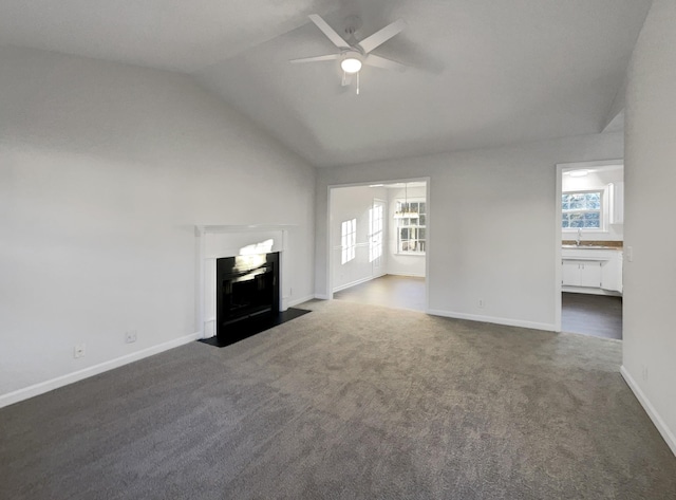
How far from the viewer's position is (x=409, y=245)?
948cm

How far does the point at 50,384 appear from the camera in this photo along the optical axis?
2705 millimetres

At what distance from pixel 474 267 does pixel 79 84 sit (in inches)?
195

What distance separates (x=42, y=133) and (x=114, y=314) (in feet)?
5.45

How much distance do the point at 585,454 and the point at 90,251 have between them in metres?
4.04

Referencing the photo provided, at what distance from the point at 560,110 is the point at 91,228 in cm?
494

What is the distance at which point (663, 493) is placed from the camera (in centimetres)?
165

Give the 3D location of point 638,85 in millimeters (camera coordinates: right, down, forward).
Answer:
(2356, -1292, 2545)

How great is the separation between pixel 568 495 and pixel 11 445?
3.23 meters

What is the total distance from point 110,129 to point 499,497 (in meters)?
4.05

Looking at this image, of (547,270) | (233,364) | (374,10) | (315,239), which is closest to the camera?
(374,10)

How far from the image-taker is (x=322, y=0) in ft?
8.21

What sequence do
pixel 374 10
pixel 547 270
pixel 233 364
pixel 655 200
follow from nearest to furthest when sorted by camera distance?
pixel 655 200 → pixel 374 10 → pixel 233 364 → pixel 547 270

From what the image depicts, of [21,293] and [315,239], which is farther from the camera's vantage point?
[315,239]

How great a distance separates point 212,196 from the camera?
409 centimetres

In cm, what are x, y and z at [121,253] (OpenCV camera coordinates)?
(-211, 3, 316)

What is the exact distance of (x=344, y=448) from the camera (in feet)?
6.52

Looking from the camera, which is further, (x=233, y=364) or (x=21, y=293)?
(x=233, y=364)

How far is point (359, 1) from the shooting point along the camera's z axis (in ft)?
8.51

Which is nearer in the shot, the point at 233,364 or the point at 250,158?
the point at 233,364

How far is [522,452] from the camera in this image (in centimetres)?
196

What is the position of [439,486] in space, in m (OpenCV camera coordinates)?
(0.53, 1.23, 1.69)

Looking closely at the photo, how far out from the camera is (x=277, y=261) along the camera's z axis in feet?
17.0
